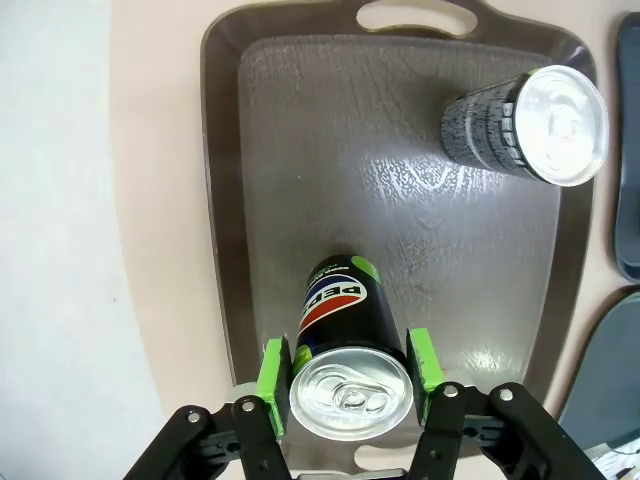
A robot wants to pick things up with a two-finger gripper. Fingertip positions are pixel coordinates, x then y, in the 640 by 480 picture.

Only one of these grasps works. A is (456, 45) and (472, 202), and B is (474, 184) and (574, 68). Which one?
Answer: B

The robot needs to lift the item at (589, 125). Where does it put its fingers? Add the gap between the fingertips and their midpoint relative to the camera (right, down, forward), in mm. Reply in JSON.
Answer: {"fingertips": [[524, 49], [533, 197]], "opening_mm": 74, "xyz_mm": [103, -59, 149]}

